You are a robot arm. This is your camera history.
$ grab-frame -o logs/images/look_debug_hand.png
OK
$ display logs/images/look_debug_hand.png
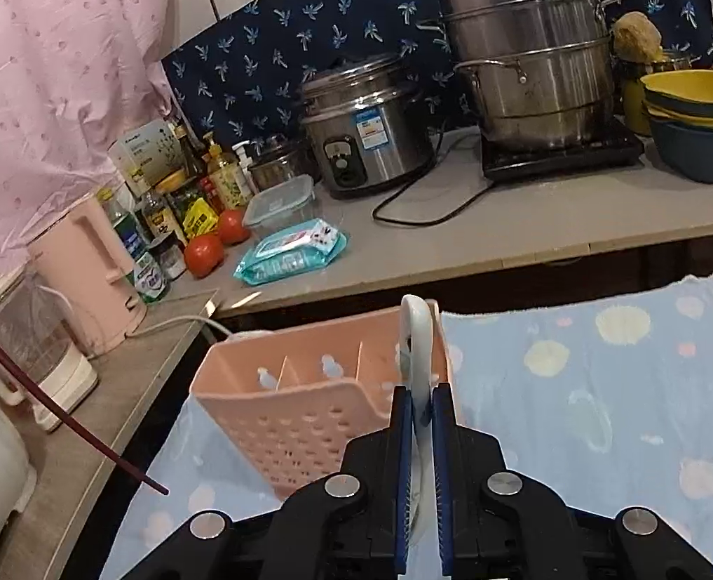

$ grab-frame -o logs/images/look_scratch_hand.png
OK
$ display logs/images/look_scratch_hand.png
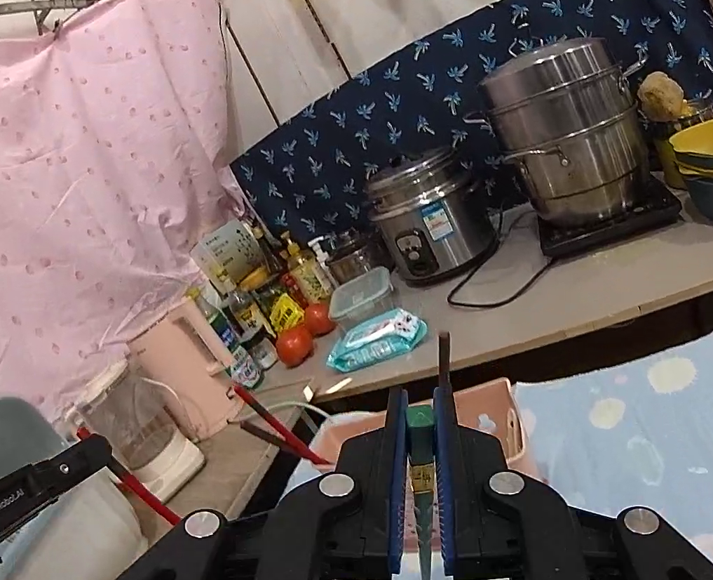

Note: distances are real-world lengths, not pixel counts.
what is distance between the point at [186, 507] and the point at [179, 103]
Roughly 1.044 meters
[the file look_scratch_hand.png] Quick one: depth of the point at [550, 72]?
Roughly 0.590 meters
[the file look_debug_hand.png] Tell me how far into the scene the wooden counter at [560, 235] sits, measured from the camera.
Roughly 0.516 meters
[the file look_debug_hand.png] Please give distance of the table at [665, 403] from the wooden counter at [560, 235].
Roughly 0.280 meters
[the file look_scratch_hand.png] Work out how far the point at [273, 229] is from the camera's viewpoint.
Roughly 1.394 meters
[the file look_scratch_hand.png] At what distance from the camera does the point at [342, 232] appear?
Roughly 1.350 meters
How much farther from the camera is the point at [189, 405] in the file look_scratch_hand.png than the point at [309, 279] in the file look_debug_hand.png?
0.106 meters
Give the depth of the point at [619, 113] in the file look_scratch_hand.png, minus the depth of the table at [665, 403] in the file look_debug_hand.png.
0.303 meters
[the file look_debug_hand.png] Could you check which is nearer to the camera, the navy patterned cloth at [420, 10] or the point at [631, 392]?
The point at [631, 392]
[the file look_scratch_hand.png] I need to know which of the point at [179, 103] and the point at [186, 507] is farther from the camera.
The point at [179, 103]
